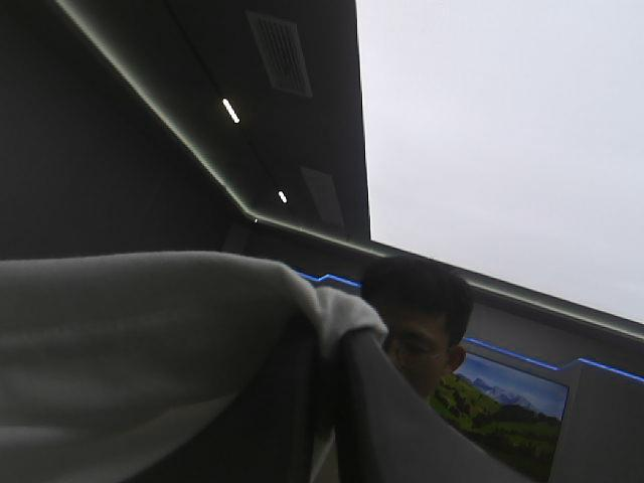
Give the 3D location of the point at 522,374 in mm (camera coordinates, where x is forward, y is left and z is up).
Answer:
(4615, -1859, -1444)

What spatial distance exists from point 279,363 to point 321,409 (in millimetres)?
23

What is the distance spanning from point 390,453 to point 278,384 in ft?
0.084

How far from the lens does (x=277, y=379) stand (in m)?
0.087

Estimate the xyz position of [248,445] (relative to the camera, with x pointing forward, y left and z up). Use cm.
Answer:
(6.7, 1.0, -3.1)

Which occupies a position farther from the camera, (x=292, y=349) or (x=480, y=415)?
(x=480, y=415)

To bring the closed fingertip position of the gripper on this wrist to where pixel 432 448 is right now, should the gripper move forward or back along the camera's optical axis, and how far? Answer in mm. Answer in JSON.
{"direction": "back", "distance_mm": 55}

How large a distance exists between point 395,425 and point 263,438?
2.0cm

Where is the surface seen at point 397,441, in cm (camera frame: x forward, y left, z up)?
(6.9, -1.1, -3.1)

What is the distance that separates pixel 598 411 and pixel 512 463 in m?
0.869

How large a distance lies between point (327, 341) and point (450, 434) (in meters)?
0.041

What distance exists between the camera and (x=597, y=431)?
14.081 feet

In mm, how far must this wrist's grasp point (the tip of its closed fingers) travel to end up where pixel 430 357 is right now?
744

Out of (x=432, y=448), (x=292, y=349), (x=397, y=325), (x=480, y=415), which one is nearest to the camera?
(x=432, y=448)

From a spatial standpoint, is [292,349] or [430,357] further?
[430,357]

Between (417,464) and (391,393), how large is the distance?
0.020 meters

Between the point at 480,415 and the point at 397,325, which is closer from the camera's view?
the point at 397,325

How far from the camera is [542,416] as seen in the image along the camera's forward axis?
4493 mm

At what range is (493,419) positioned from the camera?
448.8 cm

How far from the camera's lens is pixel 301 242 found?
18.077ft

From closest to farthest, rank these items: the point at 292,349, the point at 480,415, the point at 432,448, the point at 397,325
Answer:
the point at 432,448 < the point at 292,349 < the point at 397,325 < the point at 480,415

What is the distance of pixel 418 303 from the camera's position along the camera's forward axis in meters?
0.814

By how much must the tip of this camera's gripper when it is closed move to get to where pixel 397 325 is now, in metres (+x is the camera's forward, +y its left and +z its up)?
(0.693, -0.125, -0.144)

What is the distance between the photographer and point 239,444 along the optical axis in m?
0.068

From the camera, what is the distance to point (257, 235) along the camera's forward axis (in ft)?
18.412

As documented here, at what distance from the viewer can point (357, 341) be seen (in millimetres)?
101
